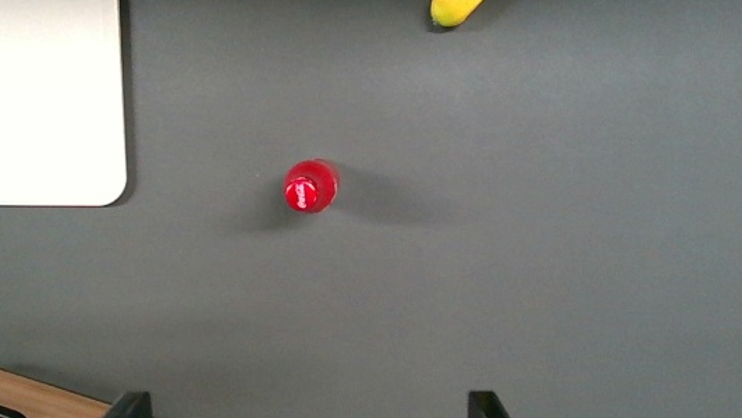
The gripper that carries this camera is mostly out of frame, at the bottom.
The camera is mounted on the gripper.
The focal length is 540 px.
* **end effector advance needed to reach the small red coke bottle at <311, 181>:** 12 in.
